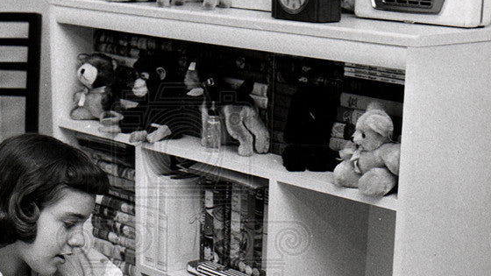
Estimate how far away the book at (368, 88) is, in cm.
180.2
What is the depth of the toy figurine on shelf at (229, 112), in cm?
203.9
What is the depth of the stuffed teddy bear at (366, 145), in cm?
170.6
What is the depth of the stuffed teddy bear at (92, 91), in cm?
227.3
